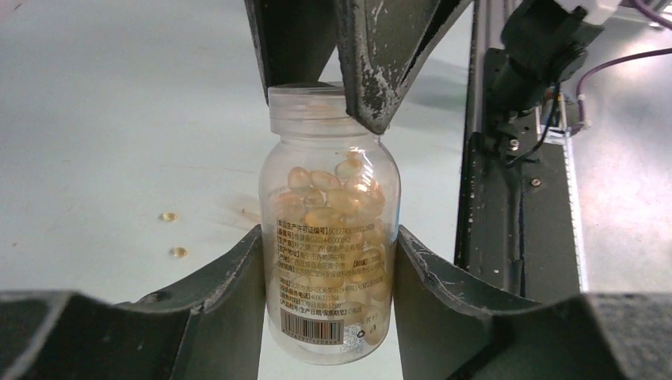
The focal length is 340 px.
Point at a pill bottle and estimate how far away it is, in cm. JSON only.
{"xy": [330, 189], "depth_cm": 10.2}
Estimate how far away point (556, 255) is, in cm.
36.9
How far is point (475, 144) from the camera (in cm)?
44.0
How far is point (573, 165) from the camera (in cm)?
43.2
